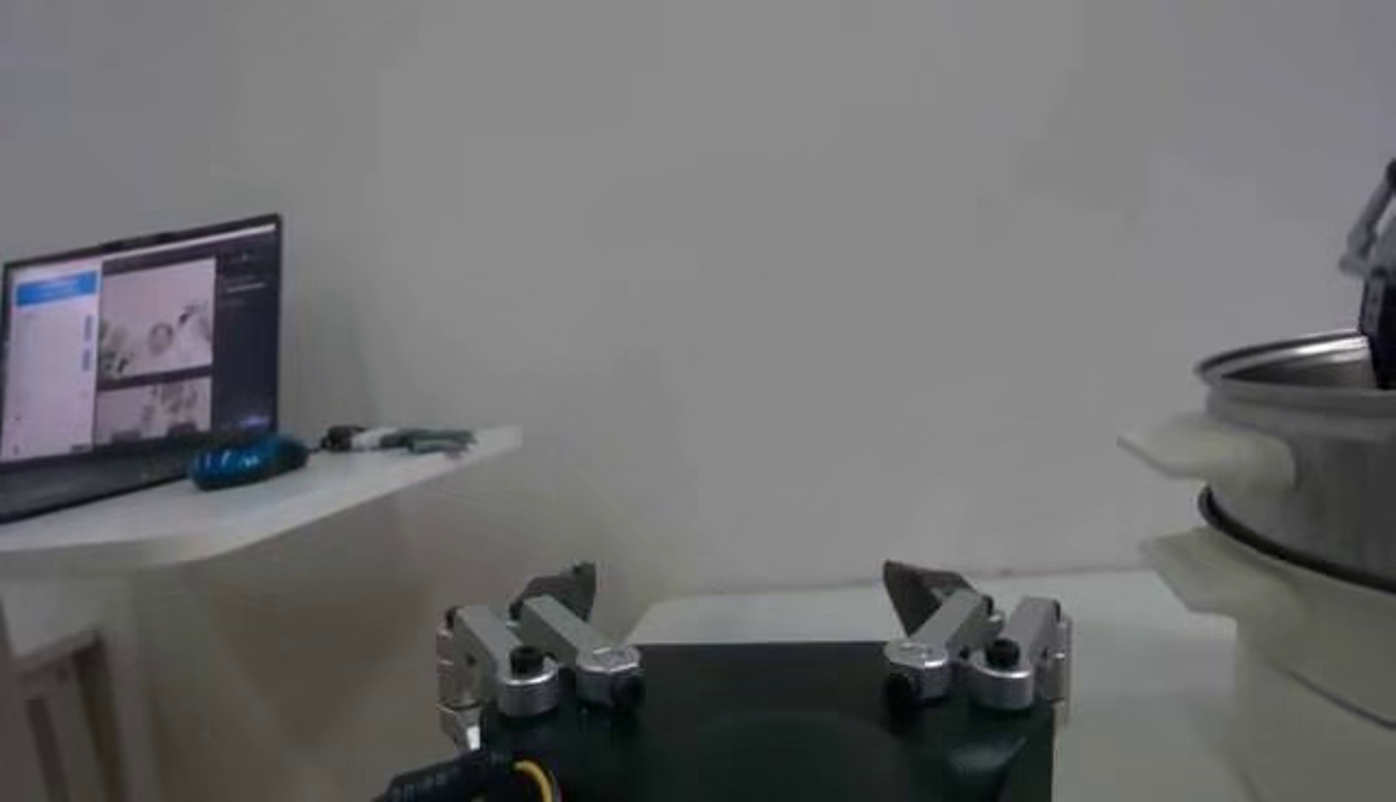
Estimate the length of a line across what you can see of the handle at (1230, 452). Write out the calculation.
True size ≈ 7.3 cm
Edge pixels: (1127, 433), (1294, 465)
Size in the image = √((1294 - 1127)² + (465 - 433)²) = 170 px
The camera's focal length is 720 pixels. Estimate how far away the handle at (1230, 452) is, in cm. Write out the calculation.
Depth = focal length × true size / size in the image = 720 × 7.3 / 170 = 30.9 cm
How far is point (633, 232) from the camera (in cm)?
75.5
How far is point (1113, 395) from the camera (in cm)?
66.2
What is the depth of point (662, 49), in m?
0.726
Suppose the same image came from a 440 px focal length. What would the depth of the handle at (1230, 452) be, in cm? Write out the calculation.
Depth = focal length × true size / size in the image = 440 × 7.3 / 170 = 18.9 cm
